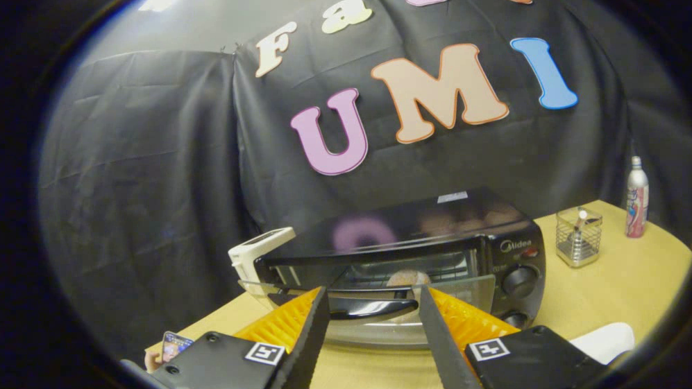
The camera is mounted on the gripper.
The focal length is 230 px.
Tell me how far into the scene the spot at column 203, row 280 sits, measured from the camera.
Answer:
About 0.725 metres.
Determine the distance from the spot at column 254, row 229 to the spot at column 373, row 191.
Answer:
About 0.613 metres.
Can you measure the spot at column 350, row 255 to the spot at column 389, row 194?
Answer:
About 0.524 metres.
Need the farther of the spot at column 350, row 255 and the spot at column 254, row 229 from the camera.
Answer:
The spot at column 254, row 229.
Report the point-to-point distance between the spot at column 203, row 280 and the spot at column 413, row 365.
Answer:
About 0.864 metres.
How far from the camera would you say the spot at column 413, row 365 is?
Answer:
About 0.198 metres.
